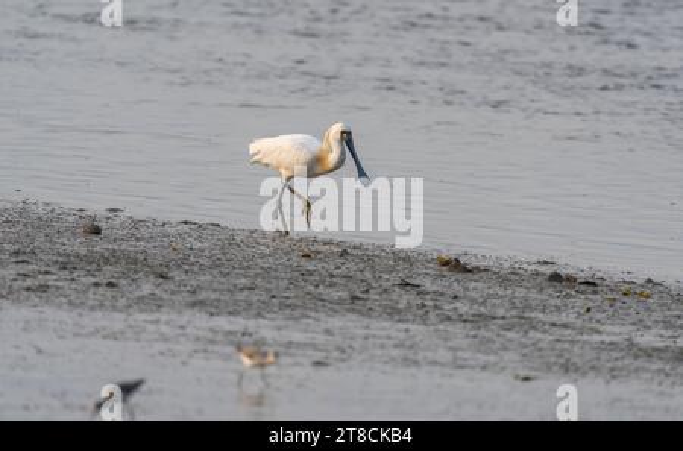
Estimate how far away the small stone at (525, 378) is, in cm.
884.8
